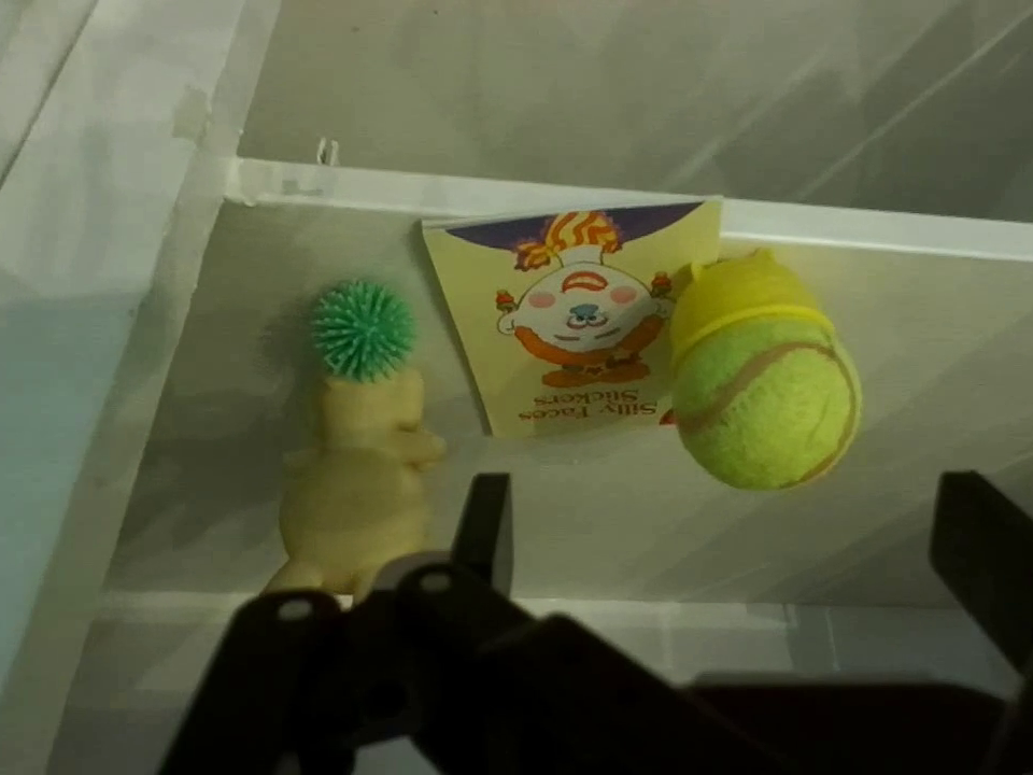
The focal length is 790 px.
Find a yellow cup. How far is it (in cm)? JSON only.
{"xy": [747, 296], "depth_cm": 26.6}
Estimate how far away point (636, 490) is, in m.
0.454
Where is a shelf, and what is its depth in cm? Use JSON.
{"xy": [919, 346], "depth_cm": 34.2}
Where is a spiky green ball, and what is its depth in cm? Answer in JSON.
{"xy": [364, 329], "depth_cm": 27.8}
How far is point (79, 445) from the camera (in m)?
0.178
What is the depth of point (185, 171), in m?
0.226
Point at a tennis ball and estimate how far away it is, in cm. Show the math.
Location: (769, 416)
Edge pixels: (674, 403), (860, 403)
Apparent size = 860 − 674 = 186 px
Actual size ≈ 6.1 cm
Distance = focal length × actual size ÷ apparent size = 790 × 6.1 ÷ 186 = 25.9 cm
